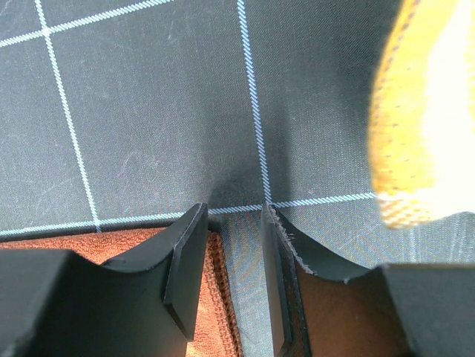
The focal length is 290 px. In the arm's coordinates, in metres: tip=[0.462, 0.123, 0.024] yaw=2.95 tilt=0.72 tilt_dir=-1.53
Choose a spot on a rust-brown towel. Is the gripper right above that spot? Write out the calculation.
Rust-brown towel: pixel (217, 332)
Where the gripper would land: (235, 210)
Offset right in the image ~ -0.012 m
Offset up in the image ~ -0.079 m
Image right, in the arm's axes = (cos(yaw), sin(yaw)) = (cos(2.95), sin(2.95)) = (-0.982, 0.190)
Image up, in the arm's axes = (-sin(yaw), cos(yaw)) = (-0.190, -0.982)
Move = offset right * image right + offset up * image up = -0.012 * (-0.982, 0.190) + (-0.079) * (-0.190, -0.982) = (0.027, 0.075) m
Goal = tip + move = (0.462, 0.123) + (0.027, 0.075) = (0.489, 0.198) m
Length of the move = sqrt(0.027**2 + 0.075**2) = 0.080 m
Lined up (within 0.02 m)? 0.080 >= 0.02, so no
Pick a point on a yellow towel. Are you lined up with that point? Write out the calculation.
Yellow towel: pixel (421, 135)
Where the gripper would land: (235, 210)
Offset right in the image ~ 0.086 m
Offset up in the image ~ 0.040 m
Image right, in the arm's axes = (cos(yaw), sin(yaw)) = (cos(2.95), sin(2.95)) = (-0.982, 0.190)
Image up, in the arm's axes = (-sin(yaw), cos(yaw)) = (-0.190, -0.982)
Move = offset right * image right + offset up * image up = 0.086 * (-0.982, 0.190) + 0.040 * (-0.190, -0.982) = (-0.092, -0.023) m
Goal = tip + move = (0.462, 0.123) + (-0.092, -0.023) = (0.370, 0.100) m
Length of the move = sqrt((-0.092)**2 + (-0.023)**2) = 0.095 m
Lined up (within 0.02 m)? 0.095 >= 0.02, so no
